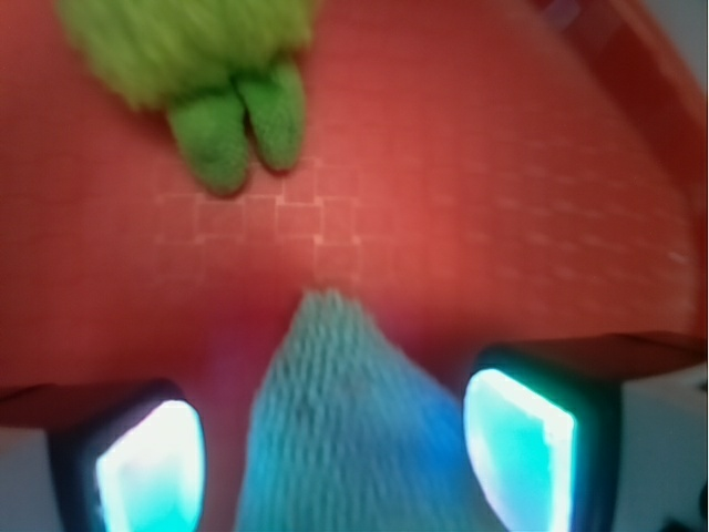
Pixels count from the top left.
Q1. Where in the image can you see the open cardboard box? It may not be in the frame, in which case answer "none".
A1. none

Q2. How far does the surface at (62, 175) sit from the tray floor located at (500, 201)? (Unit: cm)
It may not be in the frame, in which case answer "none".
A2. 10.9

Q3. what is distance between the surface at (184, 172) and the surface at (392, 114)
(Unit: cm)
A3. 5.3

